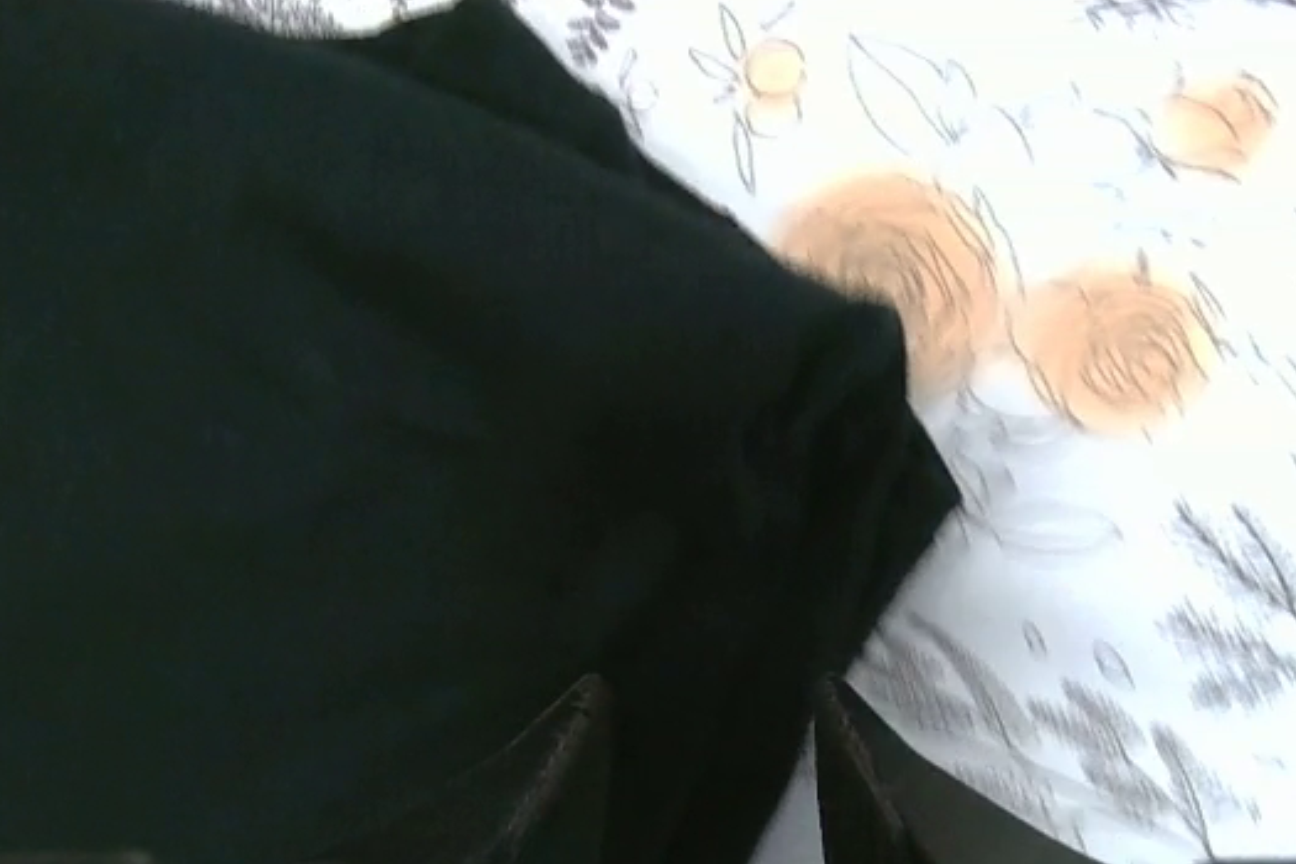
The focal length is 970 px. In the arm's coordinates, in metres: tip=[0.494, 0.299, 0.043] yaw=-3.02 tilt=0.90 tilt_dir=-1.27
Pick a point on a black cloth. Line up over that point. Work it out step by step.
Black cloth: pixel (369, 413)
Spot straight below the gripper: (724, 690)
Offset right in the image ≈ -0.060 m
Offset up in the image ≈ 0.046 m
Image right, in the arm's axes = (cos(yaw), sin(yaw)) = (cos(-3.02), sin(-3.02)) = (-0.993, -0.121)
Image up, in the arm's axes = (-sin(yaw), cos(yaw)) = (0.121, -0.993)
Move = offset right × image right + offset up × image up = -0.060 × (-0.993, -0.121) + 0.046 × (0.121, -0.993) = (0.065, -0.038) m
Target = tip + move = (0.494, 0.299) + (0.065, -0.038) = (0.559, 0.261) m
Distance to move = √(0.065² + (-0.038)²) = 0.075 m
Lined up to begin with (within 0.02 m)? 0.075 ≥ 0.02, so no
